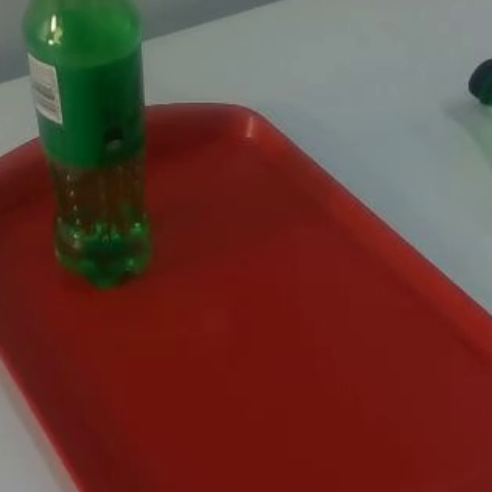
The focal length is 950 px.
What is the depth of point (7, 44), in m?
0.77
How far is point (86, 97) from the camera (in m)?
0.48
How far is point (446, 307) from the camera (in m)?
0.57
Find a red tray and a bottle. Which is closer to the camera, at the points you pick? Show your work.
Red tray: at (295, 394), depth ≈ 53.0 cm
Bottle: at (80, 21), depth ≈ 46.5 cm
Compare the depths: 46.5 < 53.0
Answer: bottle
